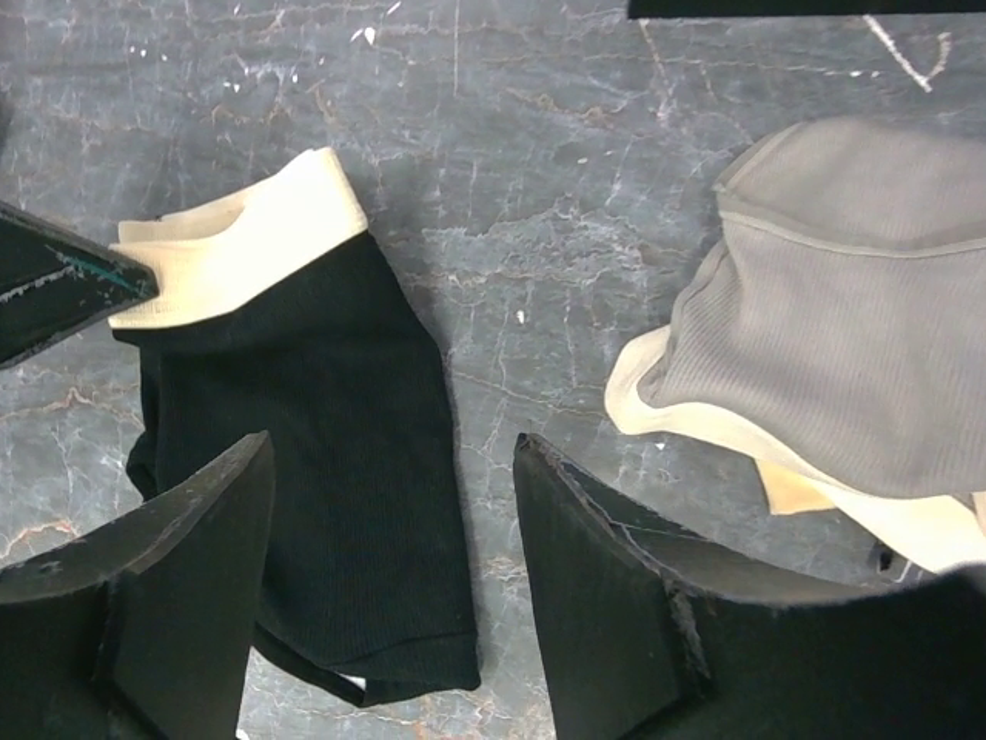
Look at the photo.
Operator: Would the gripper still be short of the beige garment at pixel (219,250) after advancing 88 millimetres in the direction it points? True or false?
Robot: True.
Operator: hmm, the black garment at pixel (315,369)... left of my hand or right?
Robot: Left, I think.
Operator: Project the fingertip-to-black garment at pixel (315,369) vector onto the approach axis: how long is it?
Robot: 109 millimetres along the approach axis.
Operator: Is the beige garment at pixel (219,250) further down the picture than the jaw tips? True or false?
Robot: False.
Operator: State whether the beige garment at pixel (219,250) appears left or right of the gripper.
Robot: I'd say left.
